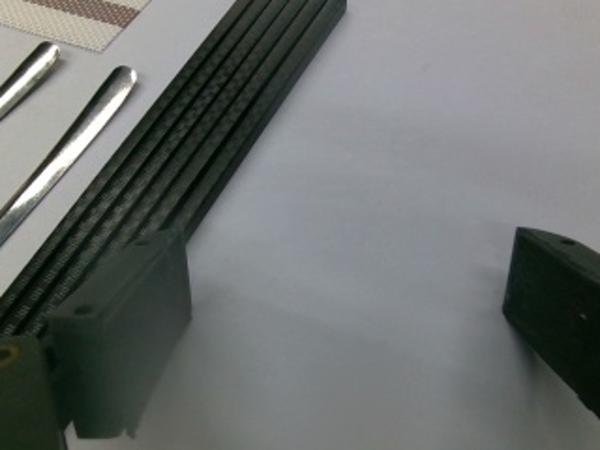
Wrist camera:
point (274, 308) depth value:
102 millimetres
point (270, 42) depth value:
141 millimetres
point (584, 173) depth value:
118 millimetres
point (250, 304) depth value:
103 millimetres
point (587, 60) depth value:
140 millimetres
